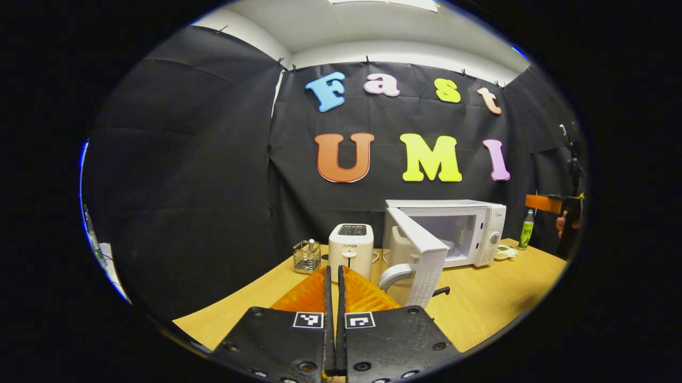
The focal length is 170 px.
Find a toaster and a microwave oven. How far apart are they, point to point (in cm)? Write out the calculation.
Toaster: at (350, 244), depth ≈ 39.2 cm
Microwave oven: at (469, 226), depth ≈ 42.3 cm
Offset across the image ≈ 39.1 cm
Depth offset = 42.3 - 39.2 = 3.1 cm
Distance = sqrt(offset across the image^2 + depth offset^2) = sqrt(39.1^2 + 3.1^2) = 39.2 cm
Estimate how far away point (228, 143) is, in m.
0.62
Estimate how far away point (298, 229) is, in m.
0.85
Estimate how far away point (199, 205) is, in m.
0.51
